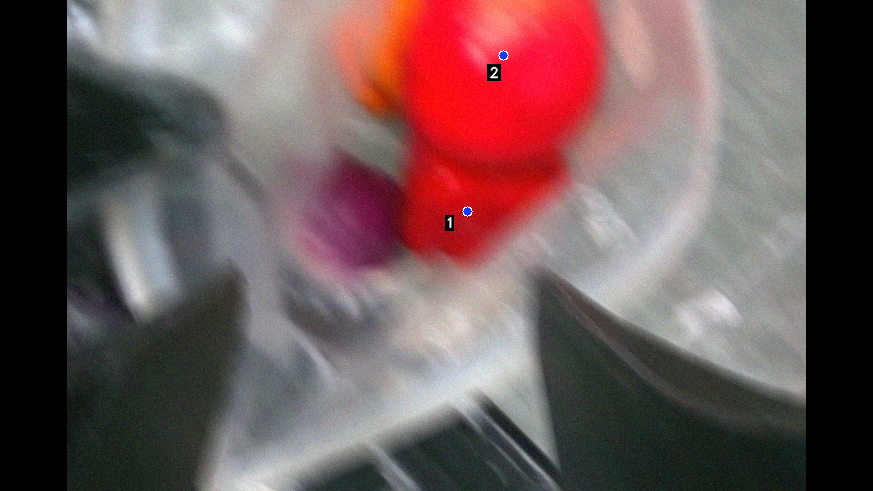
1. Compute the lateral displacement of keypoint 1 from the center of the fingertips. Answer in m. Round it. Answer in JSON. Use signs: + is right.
{"right_m": 0.03}
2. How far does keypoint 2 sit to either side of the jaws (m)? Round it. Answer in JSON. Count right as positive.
{"right_m": 0.04}
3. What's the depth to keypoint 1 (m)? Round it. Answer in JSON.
{"result_m": 0.27}
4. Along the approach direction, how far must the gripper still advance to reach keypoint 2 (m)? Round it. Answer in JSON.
{"result_m": 0.10}
